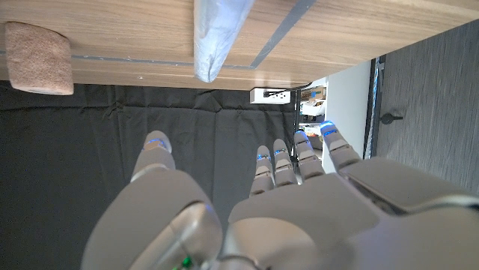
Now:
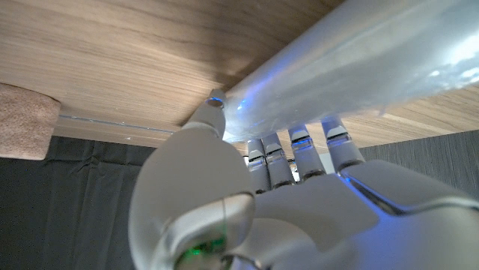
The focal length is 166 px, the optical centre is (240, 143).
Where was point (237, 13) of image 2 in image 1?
out of view
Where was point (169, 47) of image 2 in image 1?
out of view
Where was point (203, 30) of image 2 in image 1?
out of view
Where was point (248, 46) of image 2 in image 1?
out of view
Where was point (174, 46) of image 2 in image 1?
out of view
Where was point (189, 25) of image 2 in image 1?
out of view
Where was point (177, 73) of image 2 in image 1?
out of view
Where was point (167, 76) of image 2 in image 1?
out of view
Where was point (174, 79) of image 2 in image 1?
out of view
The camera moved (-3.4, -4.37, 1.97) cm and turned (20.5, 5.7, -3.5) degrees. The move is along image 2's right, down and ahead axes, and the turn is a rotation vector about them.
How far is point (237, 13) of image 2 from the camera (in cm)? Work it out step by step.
Match in image 1: out of view, so can't triangulate
Depth ≈ 7.2 cm
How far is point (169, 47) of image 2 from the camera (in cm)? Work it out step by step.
Match in image 1: out of view, so can't triangulate
Depth ≈ 9.4 cm
